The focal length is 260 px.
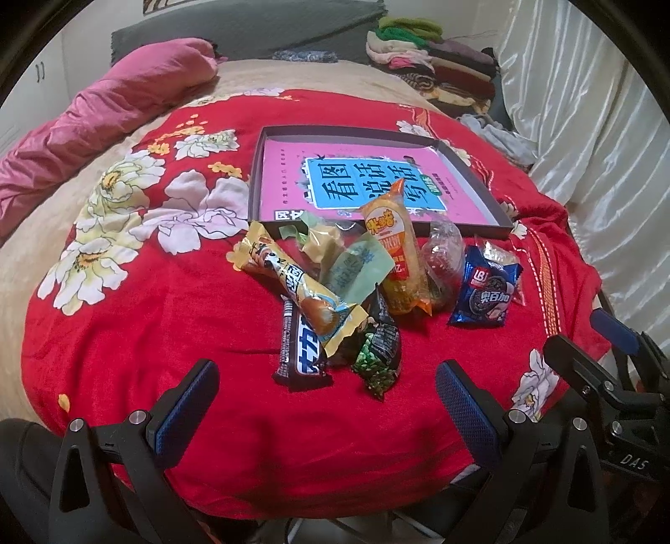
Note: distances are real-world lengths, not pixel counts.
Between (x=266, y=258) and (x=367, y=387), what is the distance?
0.376 feet

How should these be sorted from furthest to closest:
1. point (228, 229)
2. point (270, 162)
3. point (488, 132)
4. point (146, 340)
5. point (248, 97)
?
point (488, 132), point (248, 97), point (270, 162), point (228, 229), point (146, 340)

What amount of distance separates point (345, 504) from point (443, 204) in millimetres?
337

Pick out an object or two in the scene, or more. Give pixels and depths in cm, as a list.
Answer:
- blue cookie pack [486,293]: 19.7 cm
- red flowered blanket [168,318]: 17.6 cm
- dark chocolate bar [300,352]: 16.4 cm
- shallow dark tray [398,185]: 18.1 cm
- green-black pea pack [379,356]: 15.5 cm
- orange corn-stick pack [396,255]: 18.4 cm

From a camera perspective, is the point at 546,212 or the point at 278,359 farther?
the point at 546,212

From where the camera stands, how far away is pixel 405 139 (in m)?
0.369

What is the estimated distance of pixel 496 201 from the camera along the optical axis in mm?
280

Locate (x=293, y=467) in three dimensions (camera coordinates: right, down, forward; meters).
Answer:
(-0.024, 0.119, 0.138)

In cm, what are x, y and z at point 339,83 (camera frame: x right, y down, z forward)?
(3.3, -72.7, 71.8)

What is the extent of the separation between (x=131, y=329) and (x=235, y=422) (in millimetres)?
121

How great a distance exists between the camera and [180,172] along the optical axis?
25.5cm

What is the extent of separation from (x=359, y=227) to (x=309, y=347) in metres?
0.095

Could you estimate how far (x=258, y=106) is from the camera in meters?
0.445

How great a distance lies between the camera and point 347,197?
281 millimetres

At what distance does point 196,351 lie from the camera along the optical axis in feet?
0.543

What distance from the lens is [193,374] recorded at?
8.8 centimetres

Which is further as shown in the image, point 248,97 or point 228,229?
point 248,97

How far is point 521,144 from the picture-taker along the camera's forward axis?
1015 millimetres
